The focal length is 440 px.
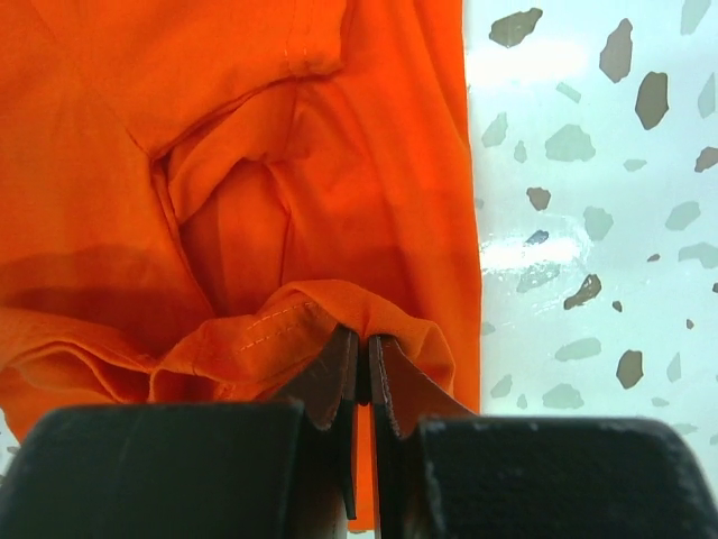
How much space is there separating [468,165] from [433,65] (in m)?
0.039

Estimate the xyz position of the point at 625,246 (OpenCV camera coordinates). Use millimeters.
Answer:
(111, -13, 188)

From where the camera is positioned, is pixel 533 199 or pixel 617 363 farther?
pixel 617 363

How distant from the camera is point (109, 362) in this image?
165mm

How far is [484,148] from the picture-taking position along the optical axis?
0.178m

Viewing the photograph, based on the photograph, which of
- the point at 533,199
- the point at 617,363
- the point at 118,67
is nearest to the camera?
the point at 118,67

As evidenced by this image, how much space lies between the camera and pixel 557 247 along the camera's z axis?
19.0 cm

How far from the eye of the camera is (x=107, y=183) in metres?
0.176

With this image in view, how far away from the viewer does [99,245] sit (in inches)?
7.25

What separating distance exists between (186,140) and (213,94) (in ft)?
0.073

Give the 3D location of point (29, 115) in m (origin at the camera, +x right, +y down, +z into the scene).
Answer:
(-0.134, -0.064, 0.172)

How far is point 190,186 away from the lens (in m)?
0.171

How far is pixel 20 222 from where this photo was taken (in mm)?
185

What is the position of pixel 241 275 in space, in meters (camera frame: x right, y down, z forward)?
(-0.054, 0.000, 0.190)

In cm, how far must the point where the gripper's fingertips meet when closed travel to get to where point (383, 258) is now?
4.4

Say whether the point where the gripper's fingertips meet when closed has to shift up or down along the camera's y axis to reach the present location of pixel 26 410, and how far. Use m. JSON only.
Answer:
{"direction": "down", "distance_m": 0.043}

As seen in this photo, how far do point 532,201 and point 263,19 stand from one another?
124 millimetres

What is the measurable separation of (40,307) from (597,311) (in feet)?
0.819

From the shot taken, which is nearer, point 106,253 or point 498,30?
point 498,30

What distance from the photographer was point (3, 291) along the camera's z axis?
19.2cm

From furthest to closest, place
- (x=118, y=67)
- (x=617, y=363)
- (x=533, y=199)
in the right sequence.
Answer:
(x=617, y=363) > (x=533, y=199) > (x=118, y=67)

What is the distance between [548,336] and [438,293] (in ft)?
0.201

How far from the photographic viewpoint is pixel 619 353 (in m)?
0.205

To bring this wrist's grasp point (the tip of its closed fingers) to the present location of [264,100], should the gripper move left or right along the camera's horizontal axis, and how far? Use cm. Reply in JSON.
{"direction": "left", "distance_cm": 3.6}

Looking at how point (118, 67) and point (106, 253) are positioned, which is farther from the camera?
point (106, 253)

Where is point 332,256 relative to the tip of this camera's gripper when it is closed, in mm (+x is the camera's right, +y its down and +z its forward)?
(-13, -26, 35)

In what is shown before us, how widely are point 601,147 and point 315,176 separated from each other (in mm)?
115
